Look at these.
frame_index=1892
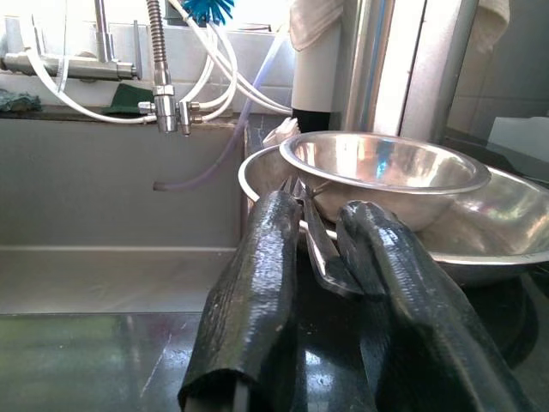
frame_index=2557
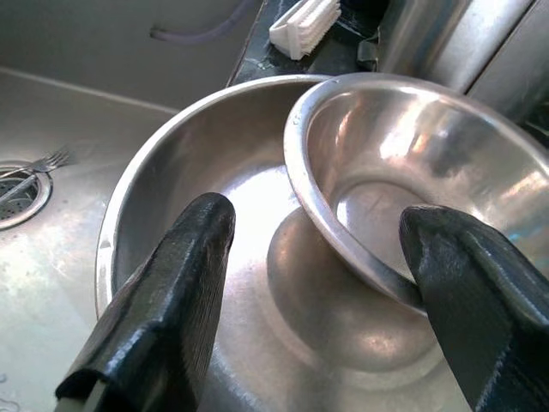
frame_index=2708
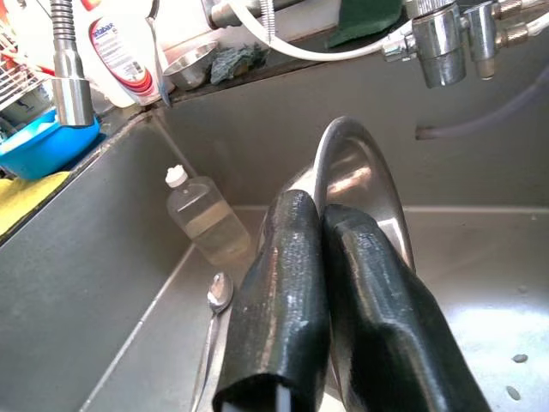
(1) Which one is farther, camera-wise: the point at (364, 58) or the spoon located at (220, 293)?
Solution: the spoon located at (220, 293)
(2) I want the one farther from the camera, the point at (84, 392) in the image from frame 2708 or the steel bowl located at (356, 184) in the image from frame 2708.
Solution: the point at (84, 392) in the image from frame 2708
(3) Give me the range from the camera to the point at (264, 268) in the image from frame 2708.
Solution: 64 millimeters
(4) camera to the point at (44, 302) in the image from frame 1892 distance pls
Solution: 472 millimeters
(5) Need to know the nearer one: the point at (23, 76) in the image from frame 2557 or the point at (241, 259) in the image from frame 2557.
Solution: the point at (241, 259) in the image from frame 2557
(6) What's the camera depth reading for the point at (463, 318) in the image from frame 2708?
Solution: 331 millimeters
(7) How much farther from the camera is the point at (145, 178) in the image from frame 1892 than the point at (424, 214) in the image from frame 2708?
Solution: 106 millimeters
